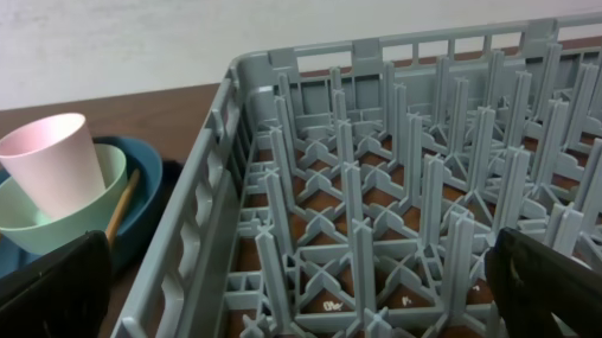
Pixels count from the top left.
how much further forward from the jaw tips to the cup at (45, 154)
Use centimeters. Roughly 20.0 cm
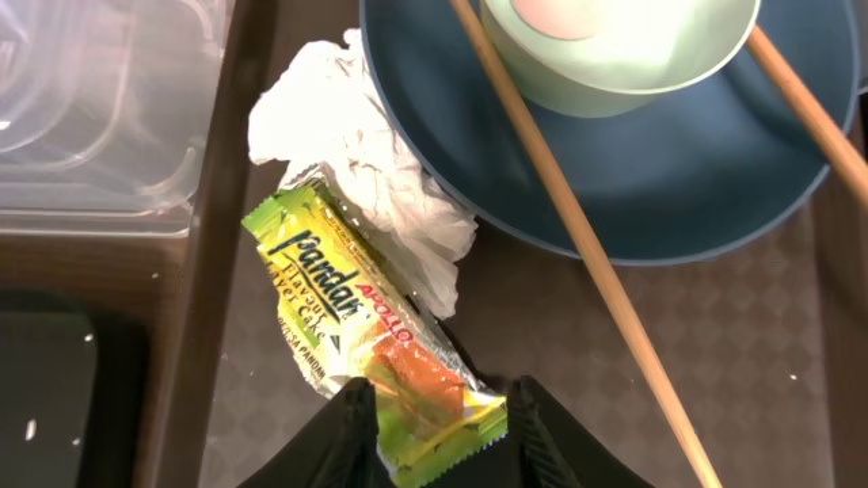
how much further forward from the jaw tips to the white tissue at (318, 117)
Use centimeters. Roughly 11.6 cm
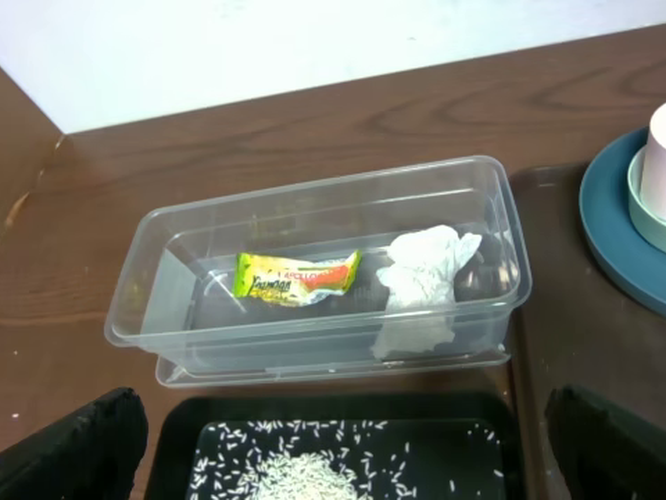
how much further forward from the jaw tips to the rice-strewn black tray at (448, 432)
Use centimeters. Roughly 17.4 cm
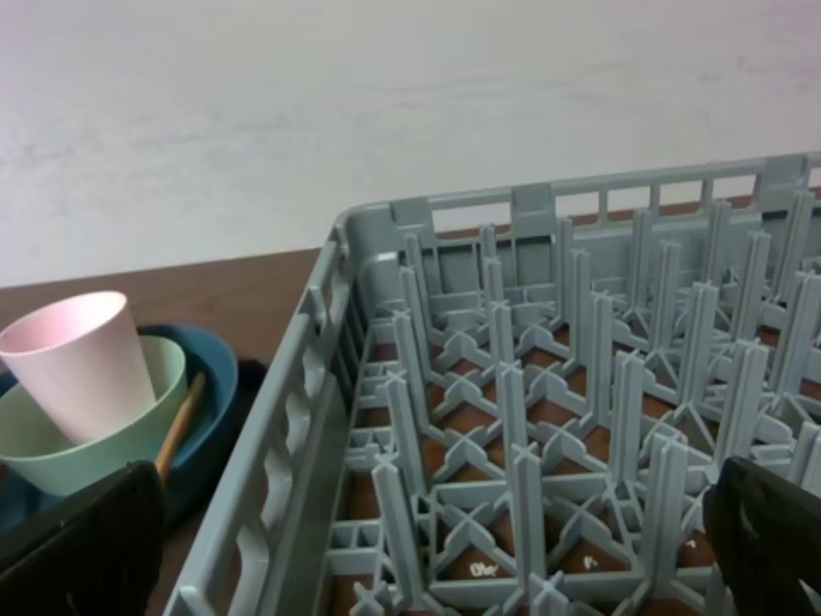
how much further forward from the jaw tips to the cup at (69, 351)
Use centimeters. Roughly 20.0 cm
